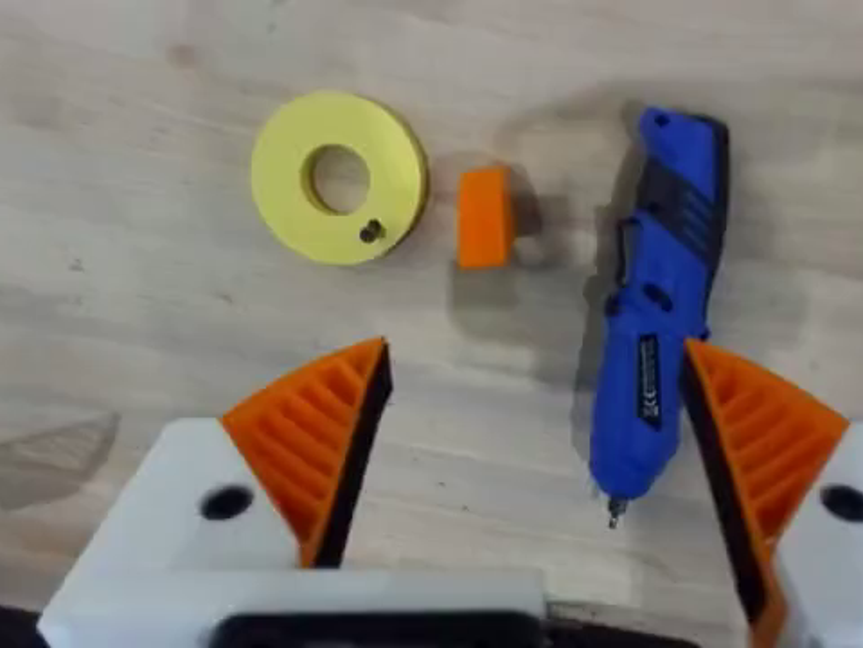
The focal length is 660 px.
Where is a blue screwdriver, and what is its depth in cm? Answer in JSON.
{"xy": [667, 236], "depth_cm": 32.0}
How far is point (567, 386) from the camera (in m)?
0.380
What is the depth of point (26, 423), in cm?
39.9
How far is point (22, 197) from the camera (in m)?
0.365
